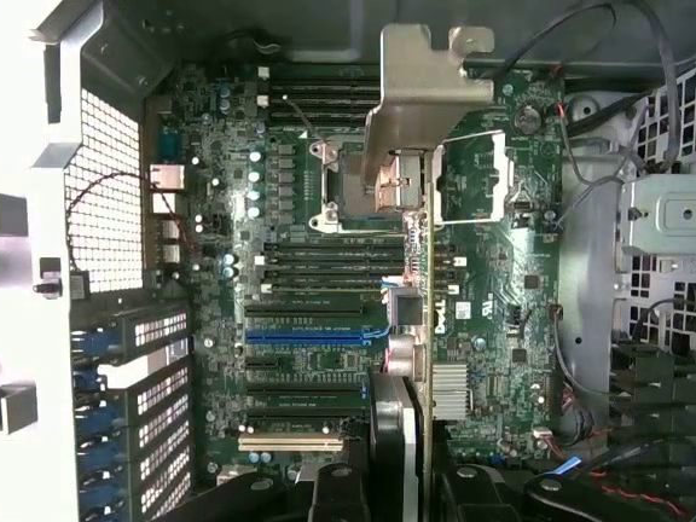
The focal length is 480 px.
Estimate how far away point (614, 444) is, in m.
0.327
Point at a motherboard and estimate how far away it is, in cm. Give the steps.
Location: (303, 272)
Edge pixels: (167, 273), (556, 273)
Apparent size = 556 - 167 = 389 px
Physical size ~ 30.0 cm
Depth = focal length * physical size / apparent size = 480 * 30.0 / 389 = 37.0 cm
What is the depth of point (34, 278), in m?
0.216
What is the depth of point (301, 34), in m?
0.320
